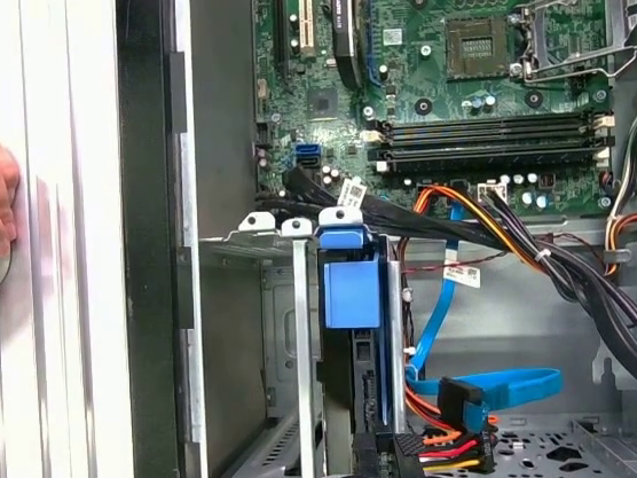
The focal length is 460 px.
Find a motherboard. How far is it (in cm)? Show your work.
Location: (402, 96)
Endpoints: (257, 108), (611, 108)
Span in the image = 611 - 257 = 354 px
Physical span ≈ 24.4 cm
Distance from the camera = focal length * physical span / span in the image = 460 * 24.4 / 354 = 31.7 cm
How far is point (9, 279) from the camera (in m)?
0.368
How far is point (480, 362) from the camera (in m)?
0.331
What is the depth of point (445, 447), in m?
0.173
